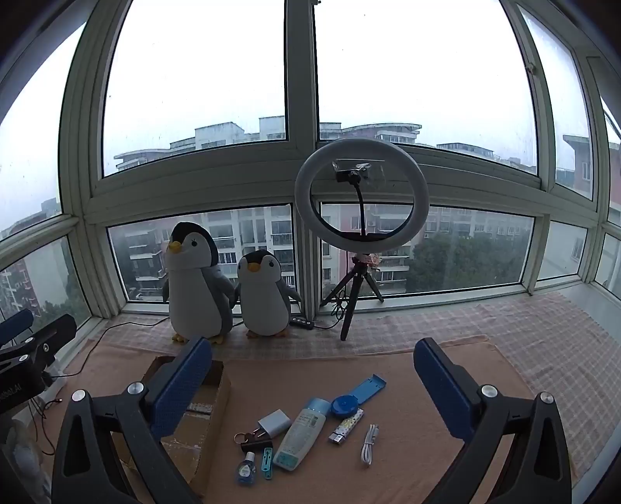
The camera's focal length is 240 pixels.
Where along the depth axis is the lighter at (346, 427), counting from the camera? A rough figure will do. Around 34 cm
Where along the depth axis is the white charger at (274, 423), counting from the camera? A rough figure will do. Around 34 cm
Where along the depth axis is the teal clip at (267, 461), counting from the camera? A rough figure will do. Around 27 cm
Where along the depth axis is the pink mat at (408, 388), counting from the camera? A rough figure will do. Around 42 cm
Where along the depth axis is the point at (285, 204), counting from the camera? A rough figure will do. Around 59 cm
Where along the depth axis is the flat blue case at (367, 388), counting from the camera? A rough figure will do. Around 42 cm
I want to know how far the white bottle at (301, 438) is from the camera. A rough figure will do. Around 31 cm
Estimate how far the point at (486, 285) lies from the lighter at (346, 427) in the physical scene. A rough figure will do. Around 74 cm
